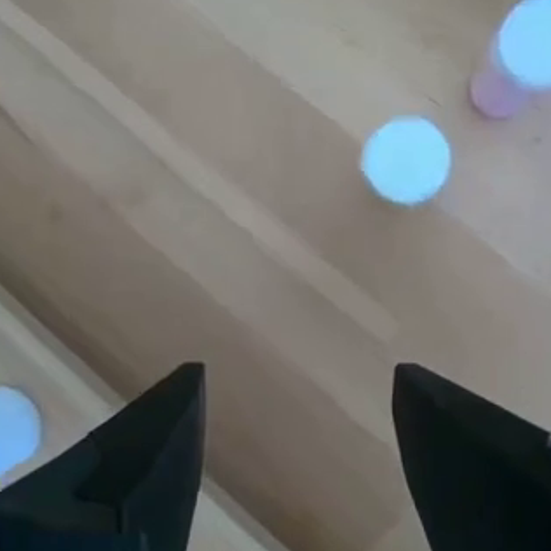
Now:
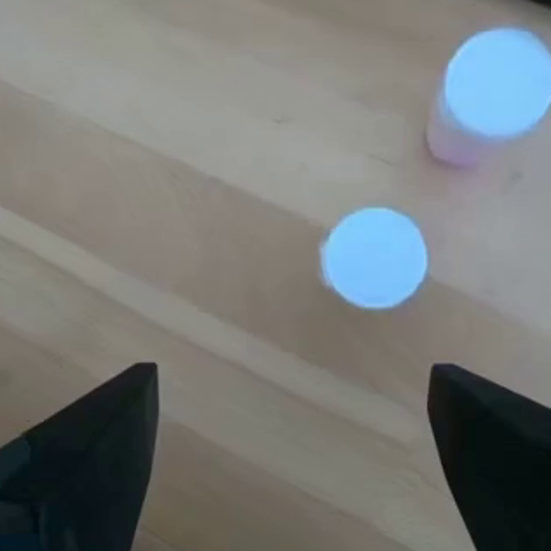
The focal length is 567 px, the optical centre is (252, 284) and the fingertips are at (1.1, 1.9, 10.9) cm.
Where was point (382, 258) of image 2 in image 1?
[412, 160]
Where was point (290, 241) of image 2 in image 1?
[329, 150]
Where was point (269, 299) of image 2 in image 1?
[301, 195]
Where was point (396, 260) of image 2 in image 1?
[422, 162]
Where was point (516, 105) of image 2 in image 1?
out of view
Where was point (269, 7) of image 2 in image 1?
out of view
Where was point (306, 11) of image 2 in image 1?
out of view
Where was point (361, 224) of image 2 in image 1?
[402, 129]
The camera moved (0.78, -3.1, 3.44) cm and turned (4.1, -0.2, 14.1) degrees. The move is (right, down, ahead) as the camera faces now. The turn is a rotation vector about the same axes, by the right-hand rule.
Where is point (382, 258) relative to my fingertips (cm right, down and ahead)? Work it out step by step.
In image 1: (412, 160)
Lens distortion: small
Corrected for the turn = (412, 160) rotated by (-4.1, 0.2, -14.1) degrees = (382, 167)
Disparity in y = 167 - 258 = -91 px
Pixels from centre = 167 - 284 = -117 px
Depth = (focal length * move down - pixels from centre * move ahead) / disparity = (567 * (-3.1) - (-117) * 3.44) / (-91) = (-1757.7 - (-402.48)) / (-91) = -1355.22 / (-91) = 14.9 cm
Right of the camera = (x - centre x) * depth / focal length = (382 - 252) * 14.9 / 567 = 3.4 cm
Down from the camera = (y - centre y) * depth / focal length = (258 - 284) * 14.9 / 567 = -0.7 cm
From the fingertips = (right, down, depth) - fingertips = (3.4, -0.7, 14.9) - (1.1, 1.9, 10.9) = (2.3, -2.6, 4.0) cm
Between the fingers? no
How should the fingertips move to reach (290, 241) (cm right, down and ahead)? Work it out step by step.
In image 1: (329, 150)
Lens distortion: small
Corrected for the turn = (329, 150) rotated by (-4.1, 0.2, -14.1) degrees = (300, 177)
Disparity in y = 177 - 241 = -64 px
Pixels from centre = 177 - 284 = -107 px
Depth = (focal length * move down - pixels from centre * move ahead) / disparity = (567 * (-3.1) - (-107) * 3.44) / (-64) = (-1757.7 - (-368.08)) / (-64) = -1389.62 / (-64) = 21.7 cm
Right of the camera = (x - centre x) * depth / focal length = (290 - 252) * 21.7 / 567 = 1.5 cm
Down from the camera = (y - centre y) * depth / focal length = (241 - 284) * 21.7 / 567 = -1.6 cm
From the fingertips = (right, down, depth) - fingertips = (1.5, -1.6, 21.7) - (1.1, 1.9, 10.9) = (0.4, -3.5, 10.8) cm
Between the fingers? no
